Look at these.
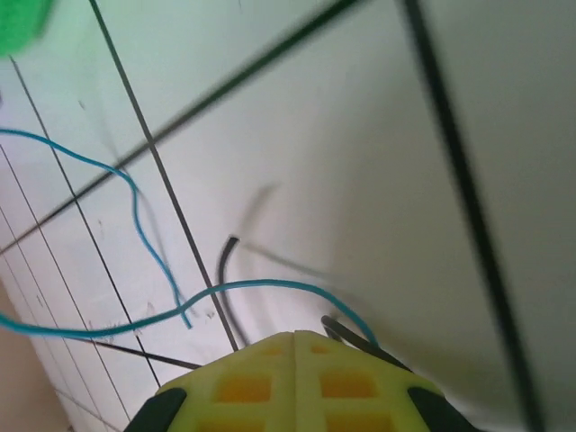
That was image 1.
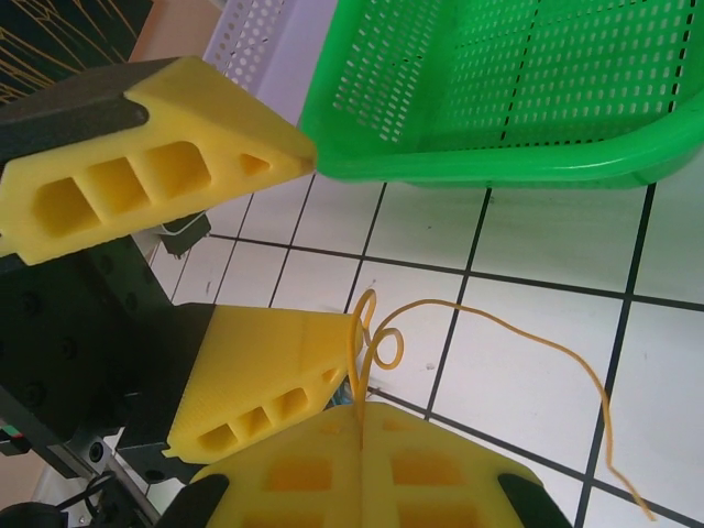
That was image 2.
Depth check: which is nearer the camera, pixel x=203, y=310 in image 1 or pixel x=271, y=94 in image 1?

pixel x=271, y=94 in image 1

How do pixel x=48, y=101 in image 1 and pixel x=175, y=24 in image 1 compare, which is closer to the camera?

pixel x=175, y=24 in image 1

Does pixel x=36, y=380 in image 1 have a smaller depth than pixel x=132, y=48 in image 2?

yes

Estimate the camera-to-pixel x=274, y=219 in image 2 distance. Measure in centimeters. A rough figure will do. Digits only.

47

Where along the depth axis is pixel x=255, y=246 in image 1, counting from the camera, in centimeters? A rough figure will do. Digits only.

11

